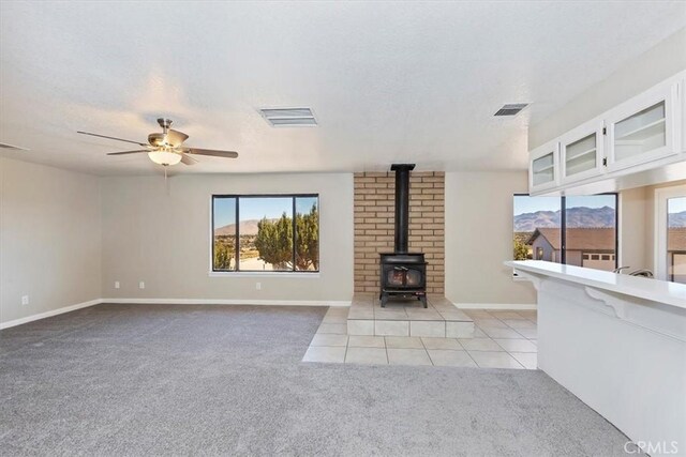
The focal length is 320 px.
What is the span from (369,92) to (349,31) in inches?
28.2

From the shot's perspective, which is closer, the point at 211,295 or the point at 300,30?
the point at 300,30

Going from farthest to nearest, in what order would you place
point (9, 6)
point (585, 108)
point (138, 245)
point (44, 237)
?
point (138, 245), point (44, 237), point (585, 108), point (9, 6)

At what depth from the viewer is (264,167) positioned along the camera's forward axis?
5.00 m

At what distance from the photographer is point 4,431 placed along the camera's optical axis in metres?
2.11

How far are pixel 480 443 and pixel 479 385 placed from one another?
79 cm

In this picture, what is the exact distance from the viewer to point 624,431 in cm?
208

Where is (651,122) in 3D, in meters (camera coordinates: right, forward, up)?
(1.58, 1.63, 0.54)

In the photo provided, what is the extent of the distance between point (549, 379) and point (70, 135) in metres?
5.24

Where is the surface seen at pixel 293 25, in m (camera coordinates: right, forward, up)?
(-0.24, 1.54, 0.98)

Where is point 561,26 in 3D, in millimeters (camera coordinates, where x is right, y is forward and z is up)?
(1055, 1542, 980)

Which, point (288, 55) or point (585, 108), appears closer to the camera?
point (288, 55)

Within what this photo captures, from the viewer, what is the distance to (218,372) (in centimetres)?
297

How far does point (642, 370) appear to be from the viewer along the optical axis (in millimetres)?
1963

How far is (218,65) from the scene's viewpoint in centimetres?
192

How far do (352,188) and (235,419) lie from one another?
396cm

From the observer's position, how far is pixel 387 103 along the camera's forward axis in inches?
97.4

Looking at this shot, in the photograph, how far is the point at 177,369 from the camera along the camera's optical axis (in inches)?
119

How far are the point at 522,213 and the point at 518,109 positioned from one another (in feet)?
10.7

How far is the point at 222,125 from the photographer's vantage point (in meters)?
3.01

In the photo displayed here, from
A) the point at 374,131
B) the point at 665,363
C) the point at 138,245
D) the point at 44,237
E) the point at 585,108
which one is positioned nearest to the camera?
the point at 665,363

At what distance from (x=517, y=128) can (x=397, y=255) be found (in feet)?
7.76

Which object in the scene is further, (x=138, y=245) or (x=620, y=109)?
(x=138, y=245)
